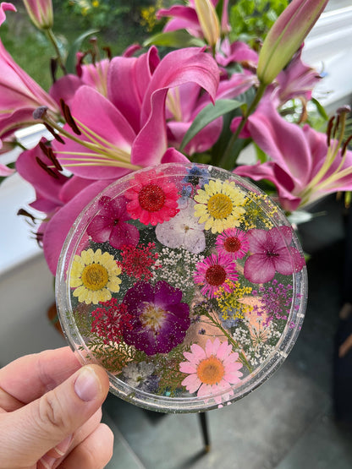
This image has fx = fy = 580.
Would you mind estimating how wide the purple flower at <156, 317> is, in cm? Best guess: 2.7 cm.
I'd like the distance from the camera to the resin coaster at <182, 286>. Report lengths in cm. Roughly 23.1 cm.
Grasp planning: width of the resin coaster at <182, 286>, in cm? 9.9 cm, roughly.
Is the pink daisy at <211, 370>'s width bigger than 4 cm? Nope
